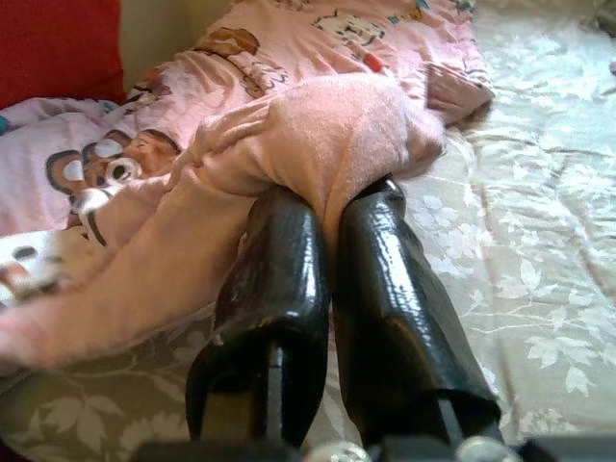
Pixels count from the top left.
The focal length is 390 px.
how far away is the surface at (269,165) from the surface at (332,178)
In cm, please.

It's about 1.8 centimeters.

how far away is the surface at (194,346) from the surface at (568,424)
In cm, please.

It's about 37.7 centimeters.

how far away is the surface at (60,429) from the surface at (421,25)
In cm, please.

It's about 111.8 centimeters.

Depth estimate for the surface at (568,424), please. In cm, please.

That's 36.8 centimeters.

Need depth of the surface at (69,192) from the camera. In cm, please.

It's about 50.6 centimeters away.

